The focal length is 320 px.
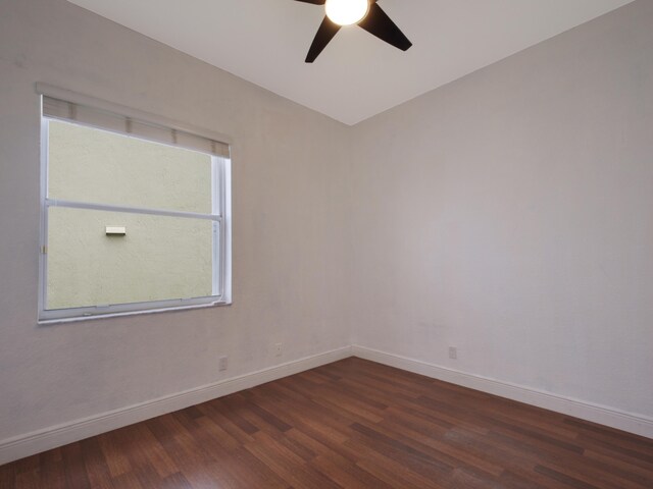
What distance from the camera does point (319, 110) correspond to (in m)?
3.75

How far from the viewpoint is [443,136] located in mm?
3230

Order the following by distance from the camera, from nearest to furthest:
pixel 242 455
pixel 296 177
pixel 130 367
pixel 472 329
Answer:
pixel 242 455 < pixel 130 367 < pixel 472 329 < pixel 296 177

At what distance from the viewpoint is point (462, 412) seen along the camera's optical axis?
2488 millimetres

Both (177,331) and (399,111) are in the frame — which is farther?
(399,111)

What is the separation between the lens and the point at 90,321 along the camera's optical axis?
2.17 metres

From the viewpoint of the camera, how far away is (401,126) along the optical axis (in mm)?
3594

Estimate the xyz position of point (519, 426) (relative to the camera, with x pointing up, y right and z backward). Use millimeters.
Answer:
(-1300, 1380, -2258)

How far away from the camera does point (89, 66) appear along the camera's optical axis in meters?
2.23

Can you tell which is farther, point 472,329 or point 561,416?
point 472,329

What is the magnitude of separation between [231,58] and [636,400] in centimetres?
404

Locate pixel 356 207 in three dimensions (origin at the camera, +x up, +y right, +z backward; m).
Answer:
(0.48, 0.39, -4.09)

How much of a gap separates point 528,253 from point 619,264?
0.57 meters

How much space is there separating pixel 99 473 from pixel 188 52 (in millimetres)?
3066

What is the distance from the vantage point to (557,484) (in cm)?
168

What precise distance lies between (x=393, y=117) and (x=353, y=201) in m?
1.10

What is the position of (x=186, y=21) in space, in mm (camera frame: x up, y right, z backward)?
(1659, -1044, -2354)

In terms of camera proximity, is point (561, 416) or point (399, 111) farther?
point (399, 111)

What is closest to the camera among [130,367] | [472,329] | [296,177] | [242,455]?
[242,455]

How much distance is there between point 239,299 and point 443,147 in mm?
2524

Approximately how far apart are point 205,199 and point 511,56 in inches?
119

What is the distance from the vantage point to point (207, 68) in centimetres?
282

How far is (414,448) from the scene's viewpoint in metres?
2.00
